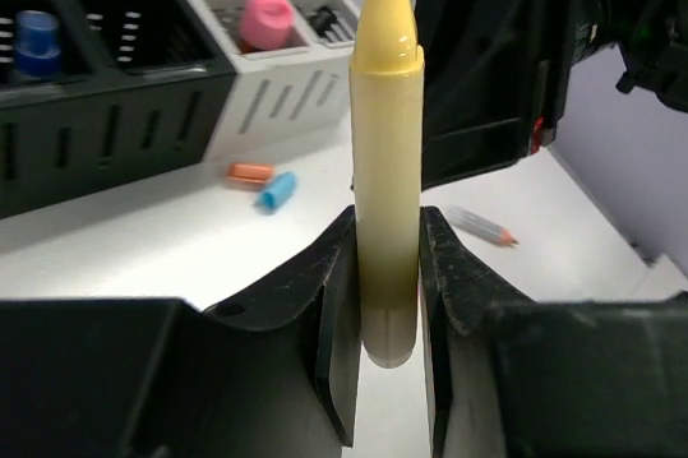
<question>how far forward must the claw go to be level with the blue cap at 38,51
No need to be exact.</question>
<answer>~17 cm</answer>
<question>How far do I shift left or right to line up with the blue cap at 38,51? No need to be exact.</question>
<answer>23 cm to the left</answer>
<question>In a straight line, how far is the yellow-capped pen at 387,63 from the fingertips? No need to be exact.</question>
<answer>~7 cm</answer>
